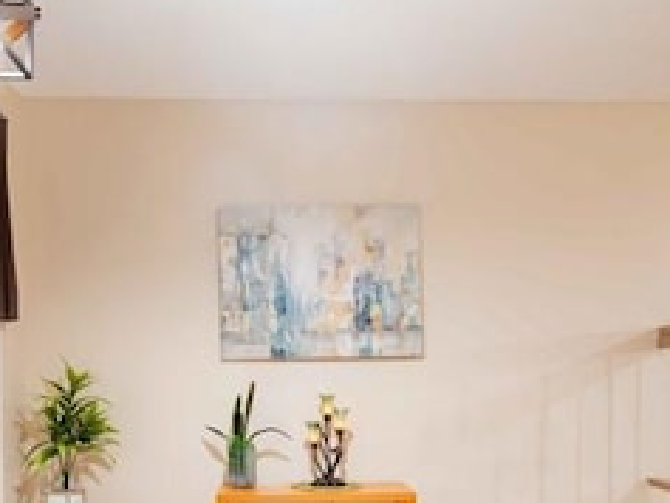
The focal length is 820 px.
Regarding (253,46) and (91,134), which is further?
(91,134)

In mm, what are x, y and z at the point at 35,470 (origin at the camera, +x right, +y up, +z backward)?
(-1735, -1264, -4528)

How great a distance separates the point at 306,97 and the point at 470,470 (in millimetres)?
2381

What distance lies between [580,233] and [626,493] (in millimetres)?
1572

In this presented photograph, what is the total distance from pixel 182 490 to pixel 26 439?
941 millimetres

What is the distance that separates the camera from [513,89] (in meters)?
4.92

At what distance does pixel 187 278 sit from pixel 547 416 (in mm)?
2281

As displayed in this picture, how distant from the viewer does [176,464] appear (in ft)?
15.3

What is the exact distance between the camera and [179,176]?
16.2 feet

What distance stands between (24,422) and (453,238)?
2.73m

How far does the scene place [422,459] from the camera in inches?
188

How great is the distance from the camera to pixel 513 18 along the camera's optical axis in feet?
13.0

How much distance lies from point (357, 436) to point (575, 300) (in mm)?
1525

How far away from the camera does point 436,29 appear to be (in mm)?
4077

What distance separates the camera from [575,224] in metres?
5.08

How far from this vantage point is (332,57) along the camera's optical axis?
4372 mm

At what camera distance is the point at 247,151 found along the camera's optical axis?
4.99 meters

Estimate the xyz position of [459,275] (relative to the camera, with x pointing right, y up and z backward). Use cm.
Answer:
(73, -17, -498)

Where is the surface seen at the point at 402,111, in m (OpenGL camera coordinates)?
(0.39, 0.79, -5.10)
